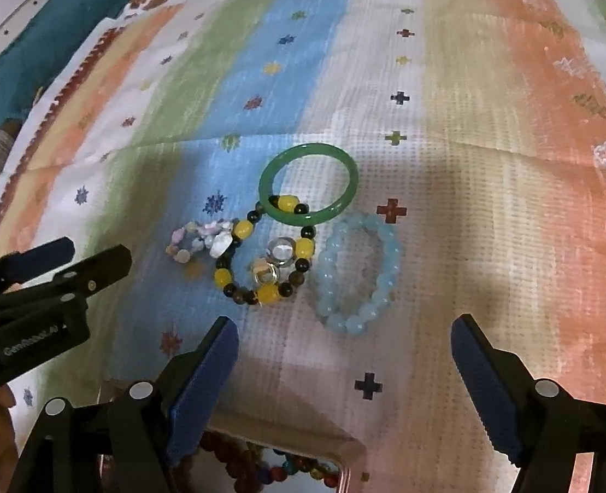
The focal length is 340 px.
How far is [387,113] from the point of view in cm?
25.4

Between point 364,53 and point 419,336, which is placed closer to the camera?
point 419,336

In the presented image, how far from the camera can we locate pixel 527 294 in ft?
0.563

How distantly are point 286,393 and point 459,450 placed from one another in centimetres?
10.7

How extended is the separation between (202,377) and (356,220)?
0.159 meters

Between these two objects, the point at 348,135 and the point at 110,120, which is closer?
the point at 348,135

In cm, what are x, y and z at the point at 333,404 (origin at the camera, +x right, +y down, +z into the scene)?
(1.5, 9.2, 18.1)

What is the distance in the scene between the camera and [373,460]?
160 millimetres

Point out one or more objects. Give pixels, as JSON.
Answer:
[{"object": "light blue bead bracelet", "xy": [358, 282]}, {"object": "pale pastel bead bracelet", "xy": [198, 241]}, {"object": "red bead bracelet", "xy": [230, 477]}, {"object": "yellow-and-black bead bracelet", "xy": [263, 263]}, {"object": "pink-rimmed box", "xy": [334, 449]}, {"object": "green bangle", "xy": [308, 185]}]

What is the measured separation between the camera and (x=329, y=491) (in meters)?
0.156

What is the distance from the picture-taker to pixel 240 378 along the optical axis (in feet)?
0.663

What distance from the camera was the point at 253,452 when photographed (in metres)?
0.176

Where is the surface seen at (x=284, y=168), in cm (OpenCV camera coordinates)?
(-1.5, -6.1, 25.9)

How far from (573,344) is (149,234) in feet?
1.078

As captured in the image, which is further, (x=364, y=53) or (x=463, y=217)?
(x=364, y=53)

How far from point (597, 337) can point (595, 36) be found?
0.393 metres

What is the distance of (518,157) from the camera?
0.676 ft

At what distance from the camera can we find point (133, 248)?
10.70 inches
